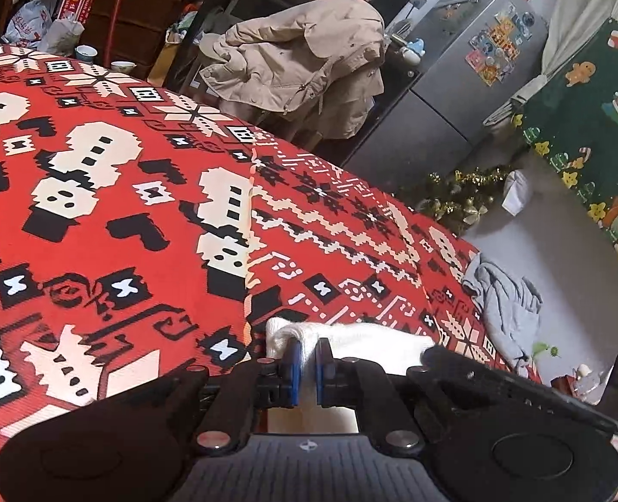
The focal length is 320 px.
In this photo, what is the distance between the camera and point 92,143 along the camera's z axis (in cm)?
21.1

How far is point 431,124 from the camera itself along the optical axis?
138.6 centimetres

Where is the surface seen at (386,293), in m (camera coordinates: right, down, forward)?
(0.078, 0.042, 0.315)

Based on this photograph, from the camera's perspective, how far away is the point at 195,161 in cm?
27.4

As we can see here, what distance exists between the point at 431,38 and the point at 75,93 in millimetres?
1595

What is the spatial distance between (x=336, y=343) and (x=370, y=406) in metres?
0.102

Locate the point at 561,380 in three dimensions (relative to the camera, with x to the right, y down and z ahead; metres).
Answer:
(0.630, 0.308, 0.560)

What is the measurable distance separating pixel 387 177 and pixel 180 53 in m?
1.181

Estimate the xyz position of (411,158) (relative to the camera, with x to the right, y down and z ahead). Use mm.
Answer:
(514, -473, 1518)

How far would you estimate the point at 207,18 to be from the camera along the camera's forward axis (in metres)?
1.093

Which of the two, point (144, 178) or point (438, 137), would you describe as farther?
point (438, 137)

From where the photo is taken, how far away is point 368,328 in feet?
0.617

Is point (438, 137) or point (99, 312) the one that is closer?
point (99, 312)

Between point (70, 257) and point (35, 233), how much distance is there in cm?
3.0

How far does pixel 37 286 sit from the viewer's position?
126mm

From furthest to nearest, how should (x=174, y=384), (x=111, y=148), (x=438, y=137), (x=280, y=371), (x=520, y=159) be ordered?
(x=438, y=137) → (x=520, y=159) → (x=111, y=148) → (x=280, y=371) → (x=174, y=384)

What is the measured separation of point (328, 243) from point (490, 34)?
1456mm

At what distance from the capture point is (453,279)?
0.438 m

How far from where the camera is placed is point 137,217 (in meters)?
0.197

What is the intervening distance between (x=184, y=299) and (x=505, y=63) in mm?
1656

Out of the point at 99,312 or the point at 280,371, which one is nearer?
the point at 280,371

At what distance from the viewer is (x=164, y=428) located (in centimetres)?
5.8

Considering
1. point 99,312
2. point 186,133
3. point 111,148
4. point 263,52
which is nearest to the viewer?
point 99,312
